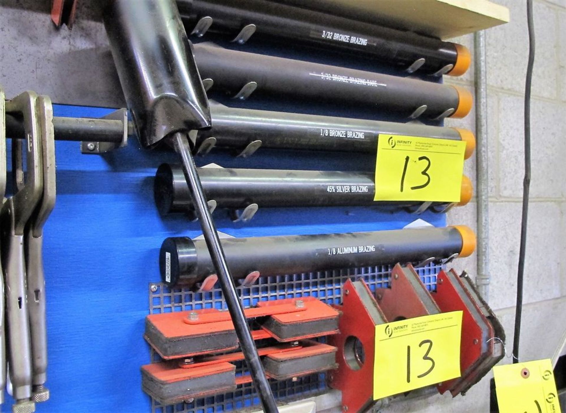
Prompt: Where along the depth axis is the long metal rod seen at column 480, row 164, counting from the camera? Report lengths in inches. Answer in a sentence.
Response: From the lens, the long metal rod seen at column 480, row 164 is about 86.7 in away.

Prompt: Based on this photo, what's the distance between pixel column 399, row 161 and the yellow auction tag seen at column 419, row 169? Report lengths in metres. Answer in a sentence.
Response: A string stretched from pixel column 399, row 161 to the yellow auction tag seen at column 419, row 169 would measure 0.062 m.

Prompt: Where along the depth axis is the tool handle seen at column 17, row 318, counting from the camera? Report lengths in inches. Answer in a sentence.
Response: The distance from the camera to the tool handle seen at column 17, row 318 is 51.7 in.

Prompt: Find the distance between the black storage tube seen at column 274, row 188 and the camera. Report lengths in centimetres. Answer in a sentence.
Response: The black storage tube seen at column 274, row 188 is at a depth of 165.8 cm.

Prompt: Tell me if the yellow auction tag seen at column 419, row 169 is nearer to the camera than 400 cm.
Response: Yep

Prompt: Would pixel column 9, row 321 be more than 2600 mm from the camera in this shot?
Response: Nope

